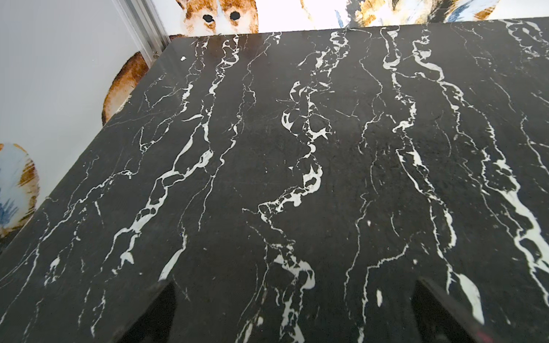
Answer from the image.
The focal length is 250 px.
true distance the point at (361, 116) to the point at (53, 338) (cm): 28.0
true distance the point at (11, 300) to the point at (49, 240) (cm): 4.1
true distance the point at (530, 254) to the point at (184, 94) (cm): 34.9
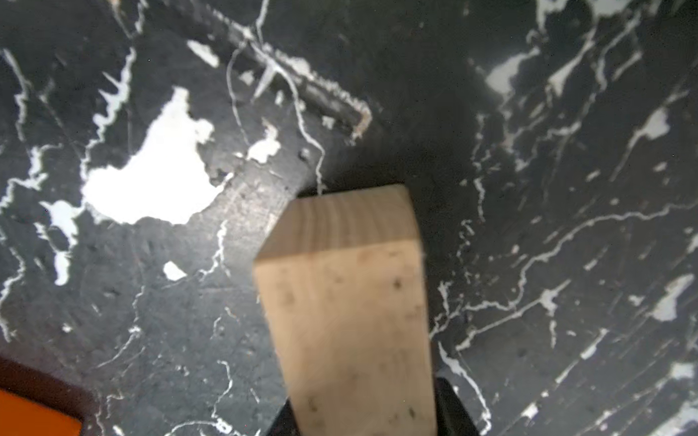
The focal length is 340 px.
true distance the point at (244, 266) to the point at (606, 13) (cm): 10.2
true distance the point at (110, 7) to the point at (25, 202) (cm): 5.6
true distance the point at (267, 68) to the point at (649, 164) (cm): 9.2
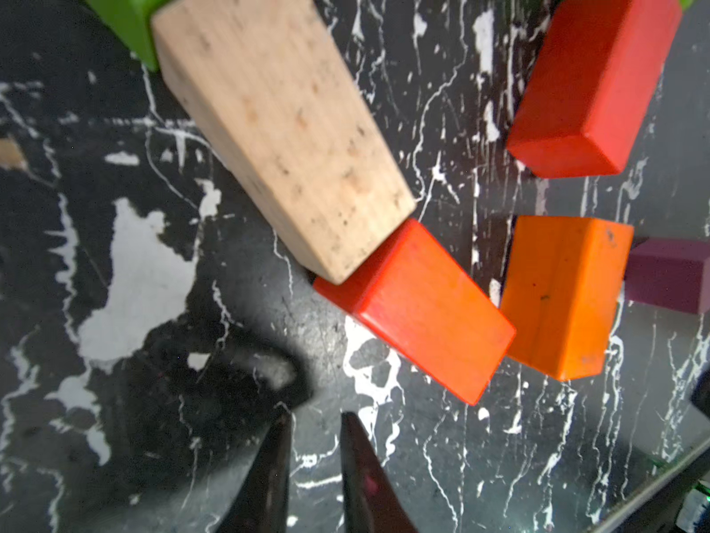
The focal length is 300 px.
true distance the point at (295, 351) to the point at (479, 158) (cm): 9.9
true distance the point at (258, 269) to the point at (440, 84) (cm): 8.8
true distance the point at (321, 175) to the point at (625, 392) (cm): 26.5
